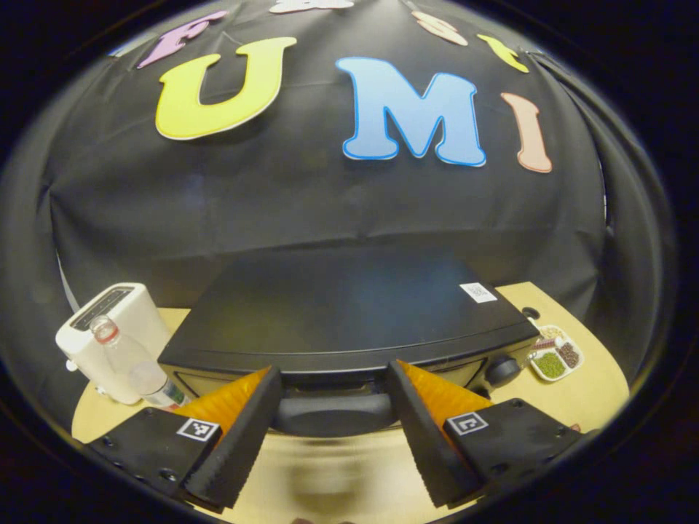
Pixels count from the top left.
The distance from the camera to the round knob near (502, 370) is 15.7 centimetres.
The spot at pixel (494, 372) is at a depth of 16.1 centimetres.
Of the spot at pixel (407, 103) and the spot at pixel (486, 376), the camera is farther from the spot at pixel (407, 103).
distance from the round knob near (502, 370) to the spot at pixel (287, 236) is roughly 42.6 centimetres
